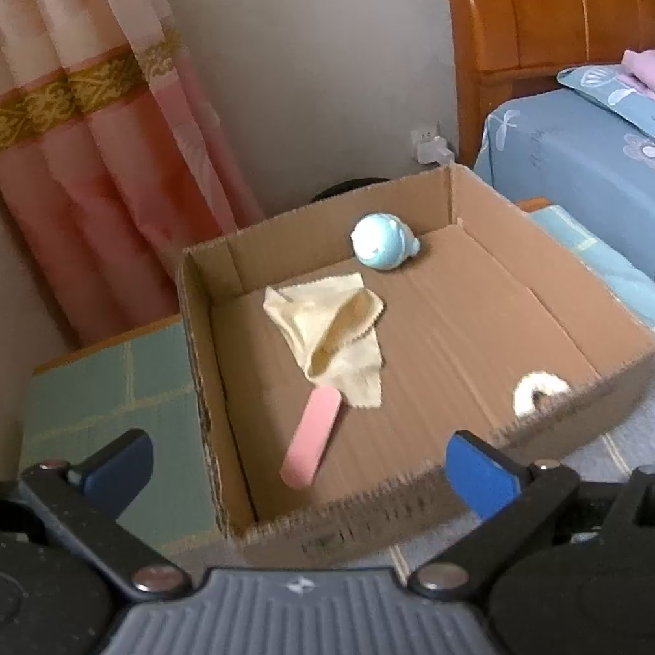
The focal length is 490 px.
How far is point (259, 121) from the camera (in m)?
1.018
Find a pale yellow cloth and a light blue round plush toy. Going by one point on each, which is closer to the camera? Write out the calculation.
Pale yellow cloth: at (332, 334), depth ≈ 34.1 cm
Light blue round plush toy: at (384, 242), depth ≈ 37.7 cm
Depths: 34.1 < 37.7
Answer: pale yellow cloth
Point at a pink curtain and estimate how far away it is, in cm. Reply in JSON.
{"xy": [97, 145], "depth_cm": 55.6}
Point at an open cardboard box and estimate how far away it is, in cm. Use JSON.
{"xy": [624, 369], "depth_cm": 21.4}
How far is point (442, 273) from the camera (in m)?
0.392
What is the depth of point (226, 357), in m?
0.370
